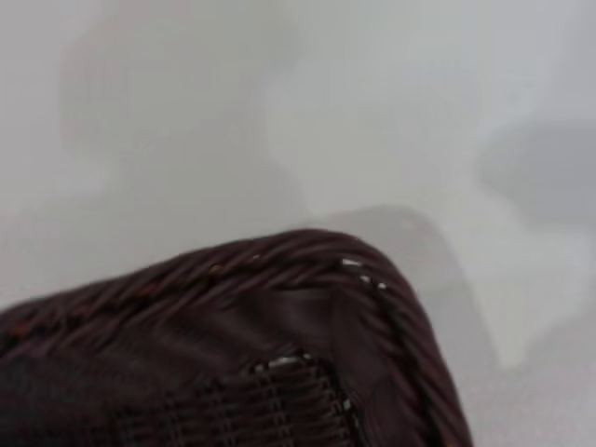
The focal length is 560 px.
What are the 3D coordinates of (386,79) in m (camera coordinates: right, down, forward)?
(0.046, -0.082, 0.319)

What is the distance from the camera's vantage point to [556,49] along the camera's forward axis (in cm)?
31.6

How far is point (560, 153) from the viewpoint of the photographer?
30.1cm

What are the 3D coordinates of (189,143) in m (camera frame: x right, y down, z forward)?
(-0.065, -0.046, 0.321)

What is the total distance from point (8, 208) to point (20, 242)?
0.85 inches

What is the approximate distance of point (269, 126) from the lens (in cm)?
31.9

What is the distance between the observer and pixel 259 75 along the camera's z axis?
32.6 cm

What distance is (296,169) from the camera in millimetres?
312

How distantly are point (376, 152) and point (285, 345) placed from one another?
115 mm

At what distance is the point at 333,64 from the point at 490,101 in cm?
8.9

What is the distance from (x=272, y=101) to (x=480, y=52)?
0.120 m

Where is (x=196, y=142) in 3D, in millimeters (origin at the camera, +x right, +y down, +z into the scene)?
(-61, -47, 320)

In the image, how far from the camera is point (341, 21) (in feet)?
1.083

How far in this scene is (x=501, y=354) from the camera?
278 millimetres

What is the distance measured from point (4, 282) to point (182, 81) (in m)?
0.150

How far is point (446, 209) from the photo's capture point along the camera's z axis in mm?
298

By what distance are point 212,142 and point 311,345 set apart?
12.6 centimetres

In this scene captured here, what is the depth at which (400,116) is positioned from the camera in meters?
0.313
